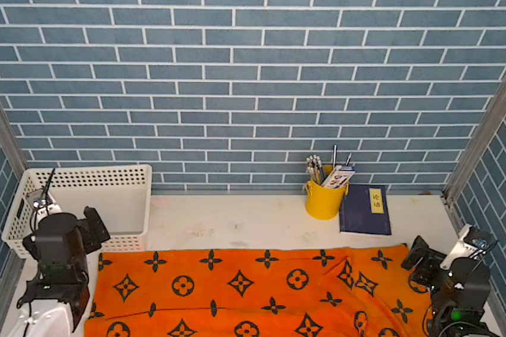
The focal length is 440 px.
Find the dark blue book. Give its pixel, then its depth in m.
(364, 207), 1.197 m
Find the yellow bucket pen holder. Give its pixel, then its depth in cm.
(325, 202), 115.3 cm
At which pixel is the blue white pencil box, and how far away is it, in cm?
(344, 174), 104.2 cm
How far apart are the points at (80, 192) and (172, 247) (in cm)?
32.3
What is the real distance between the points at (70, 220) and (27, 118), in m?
0.550
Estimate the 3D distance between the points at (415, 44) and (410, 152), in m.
0.306
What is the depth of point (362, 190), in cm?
123.4
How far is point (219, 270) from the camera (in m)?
1.067
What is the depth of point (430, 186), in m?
1.269
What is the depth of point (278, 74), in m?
0.988
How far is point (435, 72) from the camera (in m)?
0.990
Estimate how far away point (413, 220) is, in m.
1.194
